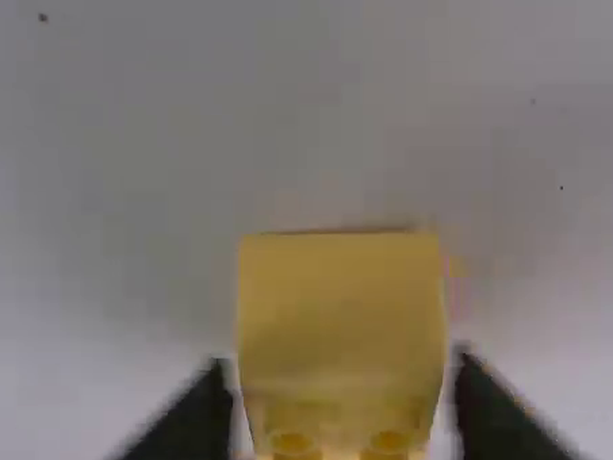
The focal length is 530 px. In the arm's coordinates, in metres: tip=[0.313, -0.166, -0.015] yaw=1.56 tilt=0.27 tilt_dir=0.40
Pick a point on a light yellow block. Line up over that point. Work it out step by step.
Light yellow block: at (341, 318)
Going straight down, the gripper lands at: (333, 387)
Offset right in the picture: about 0.001 m
Offset up in the picture: about 0.020 m
Picture right, in the arm's axes = (cos(yaw), sin(yaw)) = (cos(1.56), sin(1.56)) = (0.011, 1.000)
Picture up, in the arm's axes = (-sin(yaw), cos(yaw)) = (-1.000, 0.011)
Move = offset right * picture right + offset up * picture up = 0.001 * (0.011, 1.000) + 0.020 * (-1.000, 0.011) = (-0.020, 0.001) m
Target = tip + move = (0.313, -0.166) + (-0.020, 0.001) = (0.293, -0.165) m
Distance to move = sqrt((-0.020)^2 + 0.001^2) = 0.02002 m
Lined up already (within 0.02 m)? 0.02002 >= 0.02, so no
